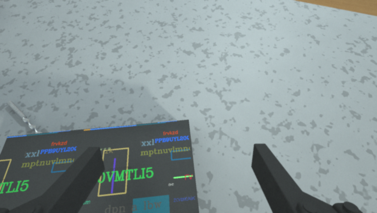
In this image, is the drill bit near x=22, y=116 less than 0.1 m from the tips of the fingers? Return a boolean.
False
